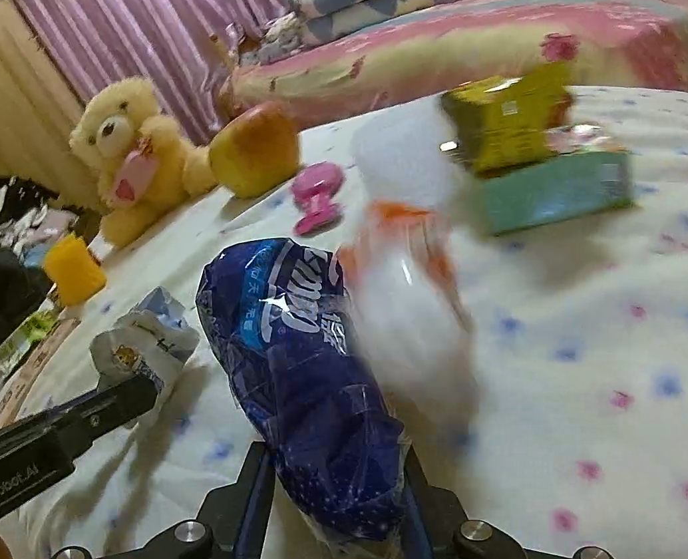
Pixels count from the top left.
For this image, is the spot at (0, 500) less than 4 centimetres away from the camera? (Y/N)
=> N.
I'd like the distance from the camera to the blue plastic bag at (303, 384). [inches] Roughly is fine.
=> 4 inches.
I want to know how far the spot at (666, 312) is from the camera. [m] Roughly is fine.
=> 0.12 metres.
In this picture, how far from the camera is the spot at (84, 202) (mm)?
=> 1424 millimetres.
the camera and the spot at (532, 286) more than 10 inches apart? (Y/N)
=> N.
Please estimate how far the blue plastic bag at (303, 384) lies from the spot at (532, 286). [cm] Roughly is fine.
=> 11 centimetres.
